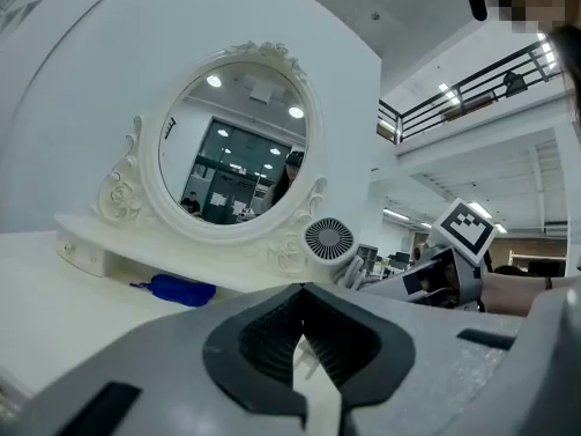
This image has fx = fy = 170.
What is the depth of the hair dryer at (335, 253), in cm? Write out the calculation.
True size ≈ 5.3 cm
Opposite edges: (321, 268), (354, 235)
Size in the image = √((354 − 321)² + (268 − 235)²) = 47 px
Distance from the camera = focal length × true size ÷ size in the image = 170 × 5.3 ÷ 47 = 19.2 cm
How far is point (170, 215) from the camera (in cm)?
39.1
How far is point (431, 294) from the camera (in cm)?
14.0
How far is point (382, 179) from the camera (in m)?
3.23
